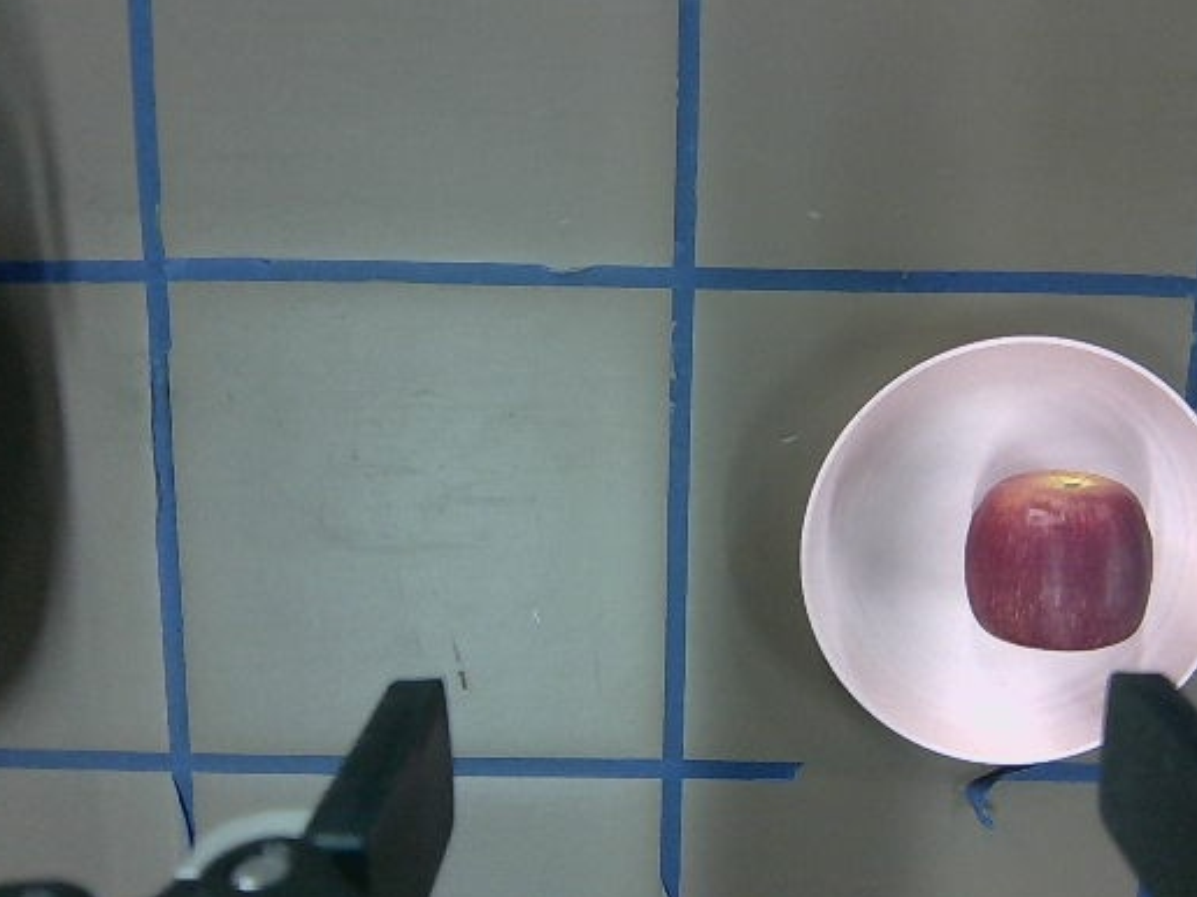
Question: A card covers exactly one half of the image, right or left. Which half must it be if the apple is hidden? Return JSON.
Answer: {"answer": "right"}

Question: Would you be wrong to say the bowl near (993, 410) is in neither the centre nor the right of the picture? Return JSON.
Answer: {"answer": "yes"}

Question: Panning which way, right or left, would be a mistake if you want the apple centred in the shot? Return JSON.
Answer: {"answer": "left"}

